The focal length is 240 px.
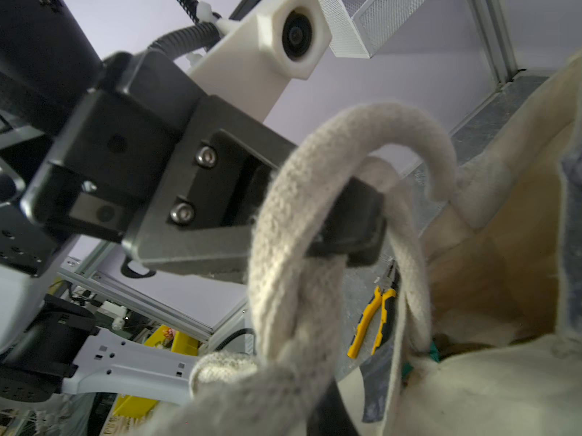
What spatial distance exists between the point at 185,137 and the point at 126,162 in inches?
0.87

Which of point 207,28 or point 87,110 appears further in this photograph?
point 207,28

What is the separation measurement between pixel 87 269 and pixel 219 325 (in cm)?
37.4

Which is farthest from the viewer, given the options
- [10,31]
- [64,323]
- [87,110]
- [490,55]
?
[490,55]

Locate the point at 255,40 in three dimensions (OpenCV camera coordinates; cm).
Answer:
(-1.7, -8.1, 11.7)

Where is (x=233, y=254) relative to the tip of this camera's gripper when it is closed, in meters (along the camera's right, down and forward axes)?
(-0.018, -0.037, -0.020)

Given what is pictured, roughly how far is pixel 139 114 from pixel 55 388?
1.226 feet

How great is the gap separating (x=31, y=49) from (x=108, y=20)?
42.6 cm

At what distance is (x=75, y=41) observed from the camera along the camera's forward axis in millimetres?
124

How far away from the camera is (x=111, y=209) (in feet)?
0.306

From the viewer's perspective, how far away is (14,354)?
0.923 feet

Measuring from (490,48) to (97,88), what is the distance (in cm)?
72.8

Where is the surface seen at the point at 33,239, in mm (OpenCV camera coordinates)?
(-158, 12, 152)

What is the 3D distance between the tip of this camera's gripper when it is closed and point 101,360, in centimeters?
35.5

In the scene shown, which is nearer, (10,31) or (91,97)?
(91,97)

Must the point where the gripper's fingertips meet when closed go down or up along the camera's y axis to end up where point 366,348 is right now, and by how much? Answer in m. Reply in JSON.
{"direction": "down", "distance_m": 0.156}

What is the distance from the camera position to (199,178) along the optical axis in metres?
0.090

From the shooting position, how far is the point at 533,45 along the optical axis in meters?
0.466

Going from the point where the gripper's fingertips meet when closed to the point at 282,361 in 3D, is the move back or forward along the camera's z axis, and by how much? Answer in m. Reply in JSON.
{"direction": "back", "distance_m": 0.035}

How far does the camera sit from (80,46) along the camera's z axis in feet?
0.415

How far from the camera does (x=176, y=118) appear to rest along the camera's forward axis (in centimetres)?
9.3

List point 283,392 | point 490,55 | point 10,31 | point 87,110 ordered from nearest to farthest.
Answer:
point 283,392
point 87,110
point 10,31
point 490,55

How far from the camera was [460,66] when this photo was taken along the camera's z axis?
21.04 inches

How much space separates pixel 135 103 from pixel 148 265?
52 mm

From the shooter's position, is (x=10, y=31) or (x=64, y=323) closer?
(x=10, y=31)

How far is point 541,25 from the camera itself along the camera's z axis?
1.414 feet

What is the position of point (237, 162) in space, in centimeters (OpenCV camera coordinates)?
(-2.2, -2.2, 10.1)
